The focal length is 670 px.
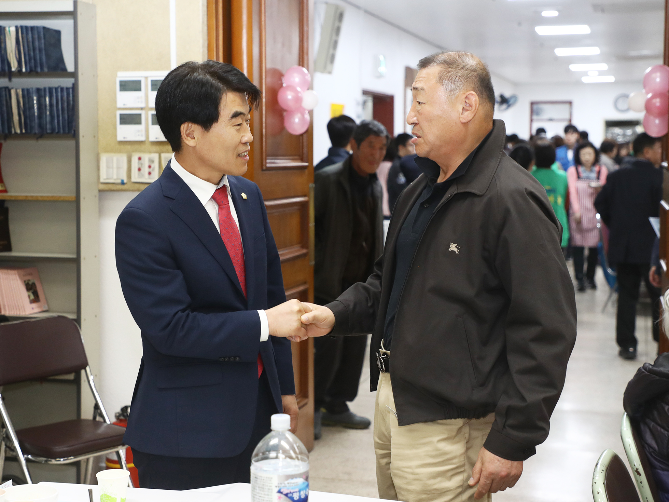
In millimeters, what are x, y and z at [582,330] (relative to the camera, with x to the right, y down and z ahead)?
(2478, 800, 6718)

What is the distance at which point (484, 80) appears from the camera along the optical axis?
176 cm

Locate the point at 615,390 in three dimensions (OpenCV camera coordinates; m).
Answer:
(2.07, 1.03, 4.96)

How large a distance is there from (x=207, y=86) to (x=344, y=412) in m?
2.88

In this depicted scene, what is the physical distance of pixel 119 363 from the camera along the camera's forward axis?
133 inches

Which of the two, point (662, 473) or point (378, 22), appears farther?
point (378, 22)

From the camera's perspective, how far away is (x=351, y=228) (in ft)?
13.4

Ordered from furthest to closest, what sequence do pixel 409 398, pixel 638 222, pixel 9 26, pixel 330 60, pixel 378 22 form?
pixel 378 22, pixel 330 60, pixel 638 222, pixel 9 26, pixel 409 398

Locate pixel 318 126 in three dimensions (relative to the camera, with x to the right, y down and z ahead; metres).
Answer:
(-0.18, -1.38, 7.46)

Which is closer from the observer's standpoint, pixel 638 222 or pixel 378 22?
pixel 638 222

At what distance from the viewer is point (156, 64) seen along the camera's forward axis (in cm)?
314

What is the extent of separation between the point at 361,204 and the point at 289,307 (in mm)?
2442

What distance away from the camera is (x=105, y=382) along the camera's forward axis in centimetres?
341

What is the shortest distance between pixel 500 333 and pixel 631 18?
370 inches

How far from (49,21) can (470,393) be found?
9.42 ft

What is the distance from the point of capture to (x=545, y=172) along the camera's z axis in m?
7.92

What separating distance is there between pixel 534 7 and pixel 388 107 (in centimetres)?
239

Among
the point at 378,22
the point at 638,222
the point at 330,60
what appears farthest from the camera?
the point at 378,22

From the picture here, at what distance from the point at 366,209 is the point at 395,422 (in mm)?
2509

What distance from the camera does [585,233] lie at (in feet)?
26.3

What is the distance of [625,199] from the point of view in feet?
19.0

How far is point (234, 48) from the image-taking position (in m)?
3.09

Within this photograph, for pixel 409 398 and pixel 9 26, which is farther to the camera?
pixel 9 26
